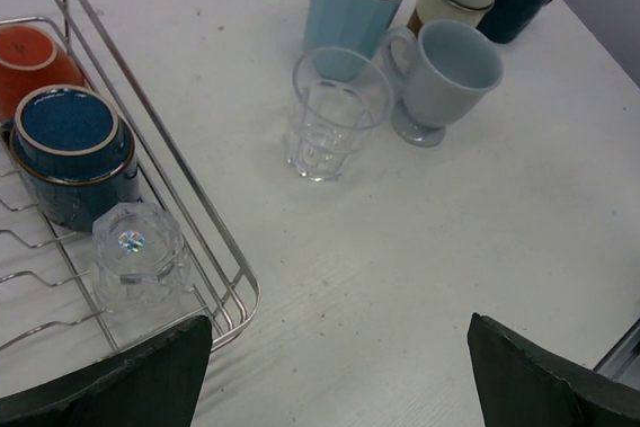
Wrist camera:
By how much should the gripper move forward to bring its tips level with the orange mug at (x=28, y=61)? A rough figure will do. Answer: 20 cm
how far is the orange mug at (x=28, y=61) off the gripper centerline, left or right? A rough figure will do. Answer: 20 cm left
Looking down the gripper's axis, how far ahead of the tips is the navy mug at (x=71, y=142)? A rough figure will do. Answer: 13 cm
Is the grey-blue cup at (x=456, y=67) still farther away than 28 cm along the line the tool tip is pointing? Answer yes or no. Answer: yes
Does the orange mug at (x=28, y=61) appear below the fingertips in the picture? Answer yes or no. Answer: no
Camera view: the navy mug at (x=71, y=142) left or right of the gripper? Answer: left
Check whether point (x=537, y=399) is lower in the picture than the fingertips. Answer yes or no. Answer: yes
